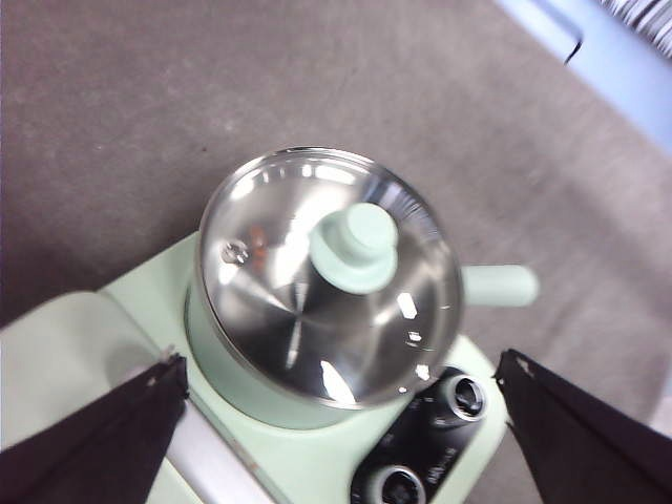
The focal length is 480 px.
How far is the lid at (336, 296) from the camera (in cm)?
27.4
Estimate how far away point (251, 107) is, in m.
0.492
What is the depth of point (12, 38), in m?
0.437
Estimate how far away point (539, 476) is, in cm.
10.3
